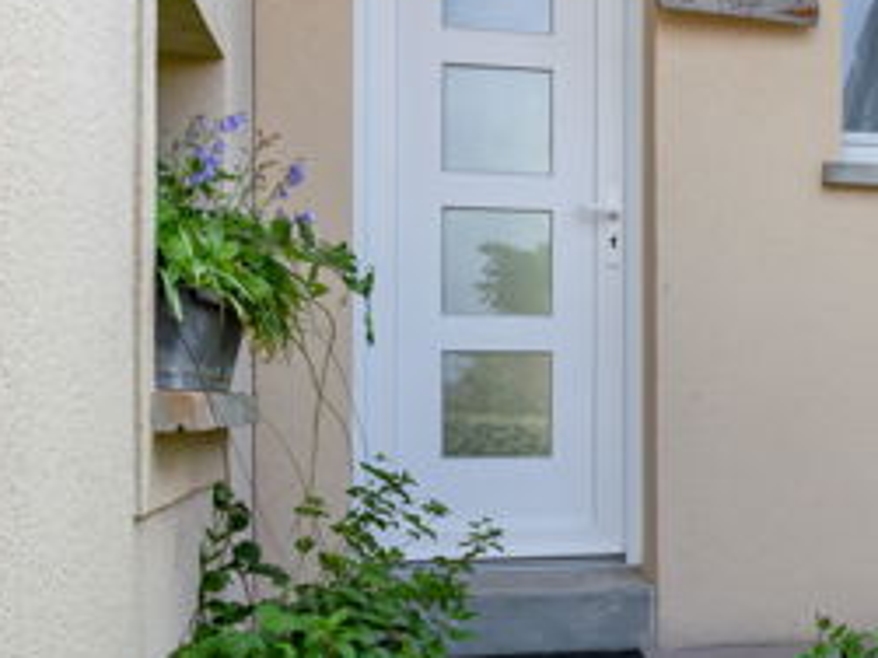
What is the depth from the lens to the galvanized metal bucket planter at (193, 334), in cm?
166.3
